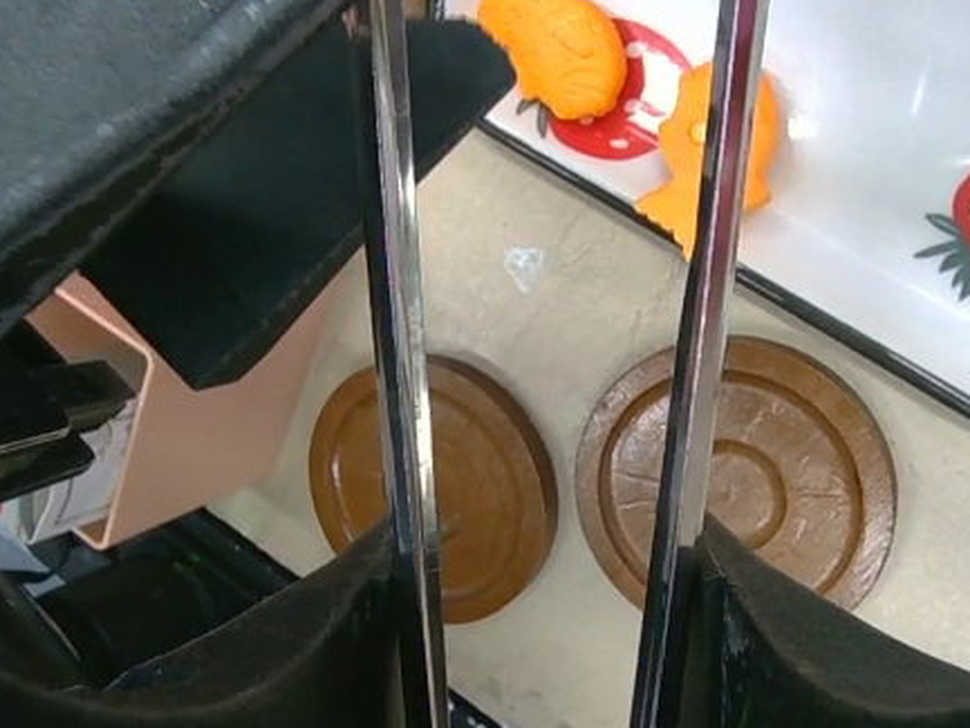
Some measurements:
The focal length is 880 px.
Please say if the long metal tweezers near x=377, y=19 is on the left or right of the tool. left
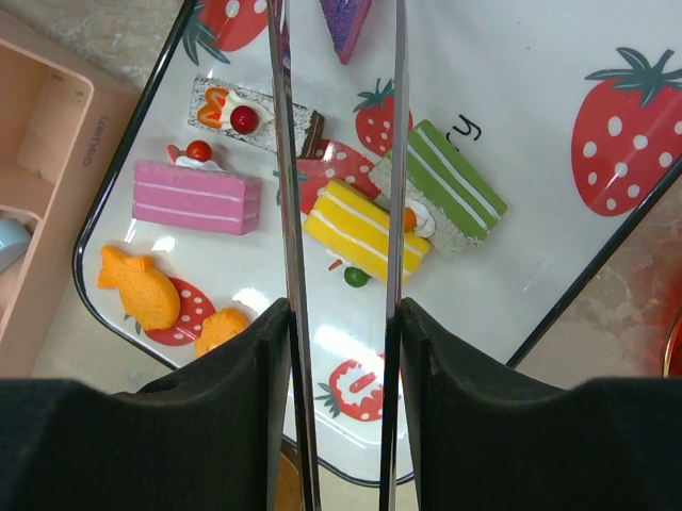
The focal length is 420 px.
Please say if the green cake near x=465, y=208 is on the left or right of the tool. right
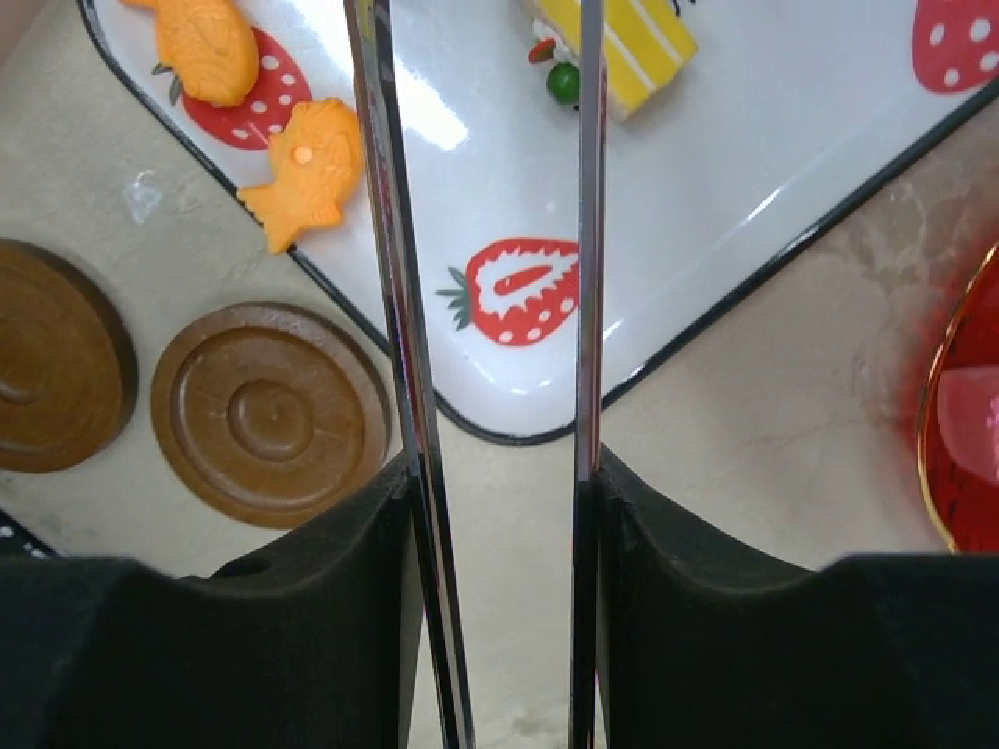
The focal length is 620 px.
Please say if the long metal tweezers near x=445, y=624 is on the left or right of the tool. left
